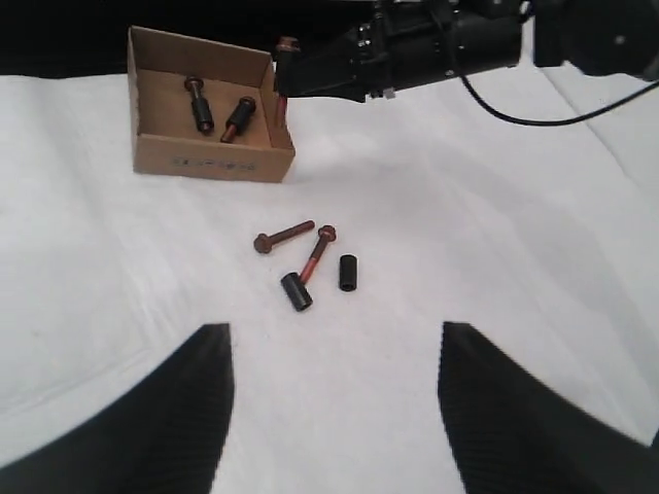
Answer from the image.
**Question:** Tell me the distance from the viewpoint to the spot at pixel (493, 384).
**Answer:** approx. 8.7 cm

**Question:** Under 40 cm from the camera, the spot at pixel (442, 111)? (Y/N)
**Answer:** N

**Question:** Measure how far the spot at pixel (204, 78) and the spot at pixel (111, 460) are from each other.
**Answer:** approx. 56.6 cm

